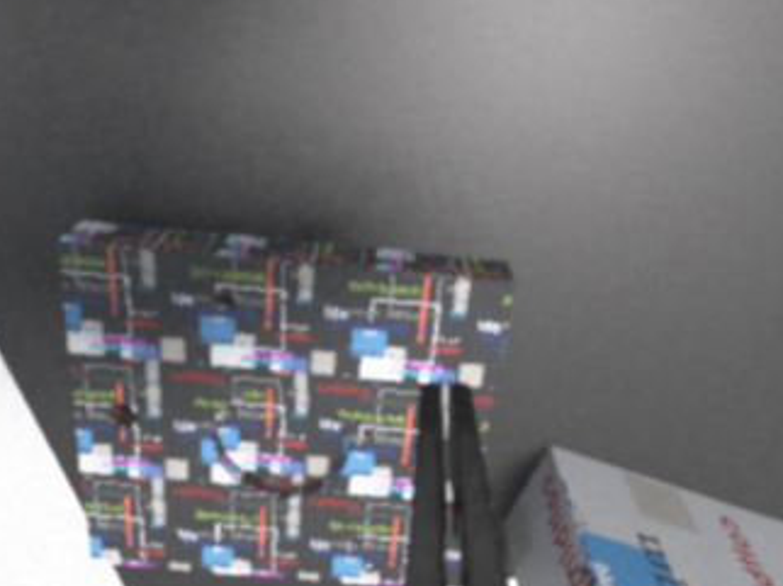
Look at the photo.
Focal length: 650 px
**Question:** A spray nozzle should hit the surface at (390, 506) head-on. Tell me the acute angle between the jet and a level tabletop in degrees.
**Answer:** Around 90°.

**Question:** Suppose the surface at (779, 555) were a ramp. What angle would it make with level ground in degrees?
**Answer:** Around 90°.

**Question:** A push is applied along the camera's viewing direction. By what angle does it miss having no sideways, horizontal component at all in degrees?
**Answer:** Around 27°.

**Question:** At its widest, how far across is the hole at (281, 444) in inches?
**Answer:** Around 2 in.

